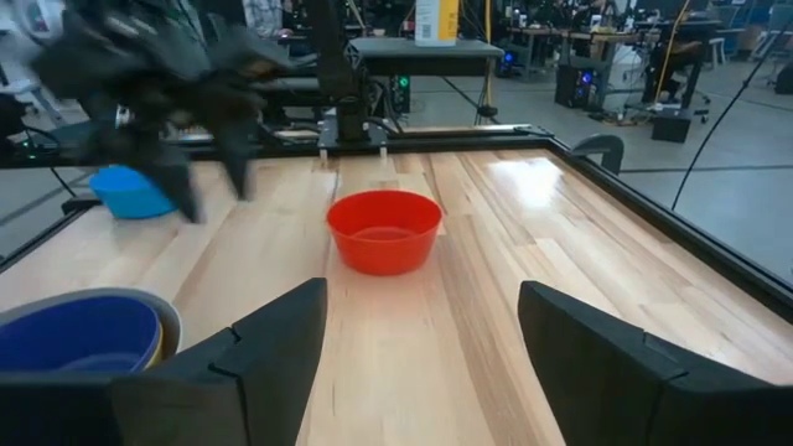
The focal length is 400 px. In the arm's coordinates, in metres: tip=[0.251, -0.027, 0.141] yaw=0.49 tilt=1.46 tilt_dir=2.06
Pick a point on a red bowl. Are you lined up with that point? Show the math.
Red bowl: pixel (385, 229)
Spot straight below the gripper: below the picture
Offset right in the picture ~ -0.023 m
Offset up in the picture ~ 0.327 m
Picture right, in the arm's axes = (cos(yaw), sin(yaw)) = (cos(0.49), sin(0.49)) = (0.882, 0.471)
Picture up, in the arm's axes = (-sin(yaw), cos(yaw)) = (-0.471, 0.882)
Move = offset right * picture right + offset up * picture up = -0.023 * (0.882, 0.471) + 0.327 * (-0.471, 0.882) = (-0.174, 0.278) m
Goal = tip + move = (0.251, -0.027) + (-0.174, 0.278) = (0.077, 0.251) m
Distance to move = sqrt((-0.174)**2 + 0.278**2) = 0.328 m
Lined up (within 0.02 m)? 0.328 >= 0.02, so no
